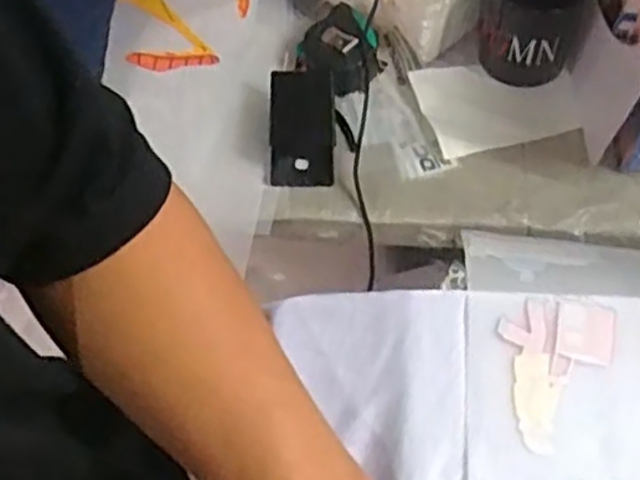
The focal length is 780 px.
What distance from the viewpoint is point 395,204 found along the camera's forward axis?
0.657m

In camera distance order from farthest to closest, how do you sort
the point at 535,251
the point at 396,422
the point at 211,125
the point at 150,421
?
the point at 211,125
the point at 535,251
the point at 396,422
the point at 150,421

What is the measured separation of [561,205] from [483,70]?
15.5 cm

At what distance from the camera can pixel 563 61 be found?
679 mm

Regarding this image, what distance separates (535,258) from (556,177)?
0.598ft

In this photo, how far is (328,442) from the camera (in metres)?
0.366

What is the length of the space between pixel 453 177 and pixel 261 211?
0.165m

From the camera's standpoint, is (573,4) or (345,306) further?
(573,4)

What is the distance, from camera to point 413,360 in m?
0.445

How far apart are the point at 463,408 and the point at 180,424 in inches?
6.26

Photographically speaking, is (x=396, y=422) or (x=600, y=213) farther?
(x=600, y=213)

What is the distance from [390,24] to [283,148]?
0.530ft

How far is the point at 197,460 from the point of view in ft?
1.177

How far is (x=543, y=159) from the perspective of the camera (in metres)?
0.675

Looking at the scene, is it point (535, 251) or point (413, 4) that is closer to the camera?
point (535, 251)

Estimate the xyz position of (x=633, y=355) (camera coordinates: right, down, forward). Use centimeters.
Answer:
(17.6, 6.4, 44.1)

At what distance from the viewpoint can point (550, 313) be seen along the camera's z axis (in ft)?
1.490

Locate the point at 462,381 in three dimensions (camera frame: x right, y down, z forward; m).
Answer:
(0.079, 0.077, 0.440)

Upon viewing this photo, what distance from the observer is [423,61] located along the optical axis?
72.6 cm

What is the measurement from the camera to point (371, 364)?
45.1 centimetres

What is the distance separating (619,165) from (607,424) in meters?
0.299

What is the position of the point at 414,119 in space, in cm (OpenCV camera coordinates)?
(8.5, -10.8, 68.8)

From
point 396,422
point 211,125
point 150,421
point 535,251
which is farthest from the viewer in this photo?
point 211,125
